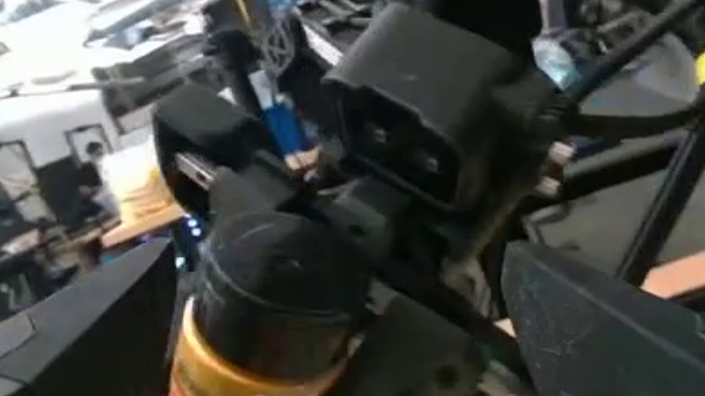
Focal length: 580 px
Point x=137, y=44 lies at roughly 15 feet from the camera.
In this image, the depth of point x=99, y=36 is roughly 15 feet.
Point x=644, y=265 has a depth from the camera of 2 feet.
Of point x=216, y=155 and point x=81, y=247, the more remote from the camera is point x=81, y=247.
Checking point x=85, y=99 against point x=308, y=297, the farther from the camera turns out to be point x=85, y=99.
